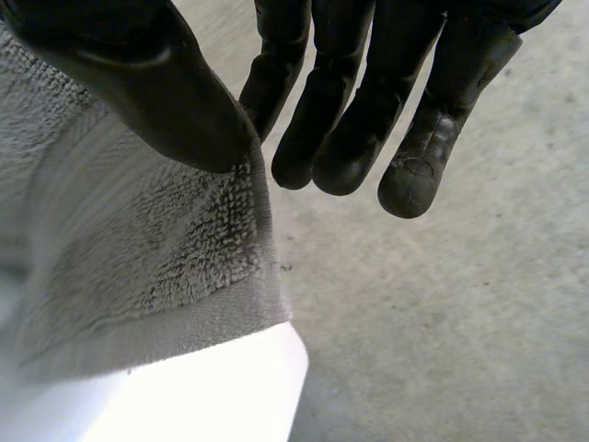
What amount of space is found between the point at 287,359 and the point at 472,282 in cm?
38.4

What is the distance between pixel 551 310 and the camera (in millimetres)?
672

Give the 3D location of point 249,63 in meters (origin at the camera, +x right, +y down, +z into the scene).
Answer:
(-0.080, -0.298, 0.695)

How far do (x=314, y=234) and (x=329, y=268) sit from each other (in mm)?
78

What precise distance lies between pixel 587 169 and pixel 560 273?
0.622ft

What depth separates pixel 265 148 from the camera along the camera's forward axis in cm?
72.2

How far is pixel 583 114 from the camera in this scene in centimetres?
59.4

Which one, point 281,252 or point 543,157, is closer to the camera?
point 543,157

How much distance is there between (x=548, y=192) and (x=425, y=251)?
23.1 cm

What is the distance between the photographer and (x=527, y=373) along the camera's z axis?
70.7 cm

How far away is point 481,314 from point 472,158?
30.3 centimetres

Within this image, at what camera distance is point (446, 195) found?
67.0cm

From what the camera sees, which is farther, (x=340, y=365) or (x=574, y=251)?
(x=340, y=365)

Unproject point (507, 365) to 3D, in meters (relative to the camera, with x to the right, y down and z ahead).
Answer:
(0.429, 0.292, 0.712)

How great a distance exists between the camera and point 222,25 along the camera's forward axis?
690 millimetres

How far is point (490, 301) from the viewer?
2.271 feet

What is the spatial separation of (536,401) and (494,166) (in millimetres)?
482

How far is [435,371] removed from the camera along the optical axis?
0.748 m

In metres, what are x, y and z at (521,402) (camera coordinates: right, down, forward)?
(0.463, 0.372, 0.723)

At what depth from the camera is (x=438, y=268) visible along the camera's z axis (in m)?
0.701
